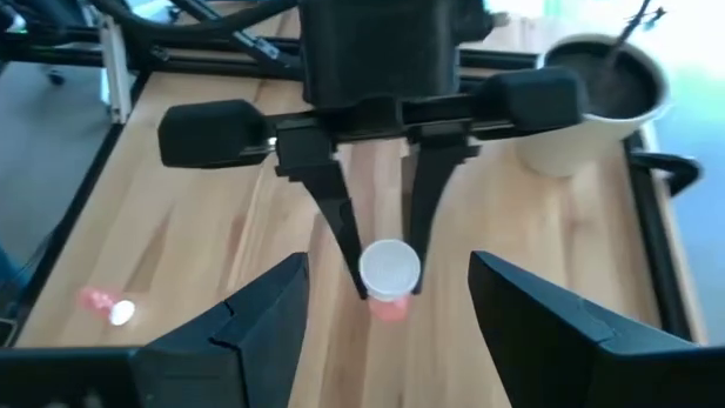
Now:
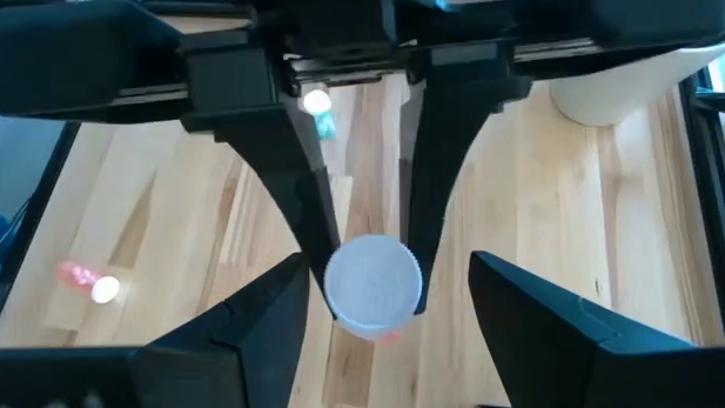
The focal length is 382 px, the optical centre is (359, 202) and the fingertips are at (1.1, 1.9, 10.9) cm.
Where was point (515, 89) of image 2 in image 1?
[467, 153]
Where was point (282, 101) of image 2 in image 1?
[334, 159]
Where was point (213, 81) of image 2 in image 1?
[293, 147]
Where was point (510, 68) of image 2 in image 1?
[469, 137]
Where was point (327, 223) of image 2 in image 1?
[357, 233]
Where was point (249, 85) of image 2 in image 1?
[315, 149]
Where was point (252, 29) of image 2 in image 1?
[315, 116]
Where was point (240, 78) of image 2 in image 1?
[309, 145]
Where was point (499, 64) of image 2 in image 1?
[462, 135]
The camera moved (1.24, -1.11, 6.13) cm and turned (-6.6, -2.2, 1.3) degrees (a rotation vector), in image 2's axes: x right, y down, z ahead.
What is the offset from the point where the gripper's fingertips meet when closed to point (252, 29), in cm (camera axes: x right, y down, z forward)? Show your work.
In image 1: (315, 116)
Lens distortion: small
Corrected for the turn = (315, 116) rotated by (6.6, 2.2, -1.3) degrees = (326, 70)
Parallax in x = 326 − 252 = 74 px
Pixels from centre = 326 − 359 = -33 px
Depth = (focal length × move right − pixels from centre × move ahead) / parallax = (382 × 1.24 − (-33) × 6.13) / 74 = (473.68 − (-202.29)) / 74 = 675.97 / 74 = 9.1 cm
Right of the camera = (x − centre x) × depth / focal length = (252 − 359) × 9.1 / 382 = -2.5 cm
Down from the camera = (y − centre y) × depth / focal length = (29 − 202) × 9.1 / 382 = -4.1 cm
From the fingertips = (right, down, depth) − fingertips = (-2.5, -4.1, 9.1) − (1.1, 1.9, 10.9) = (-3.6, -6.0, -1.8) cm
Between the fingers? no
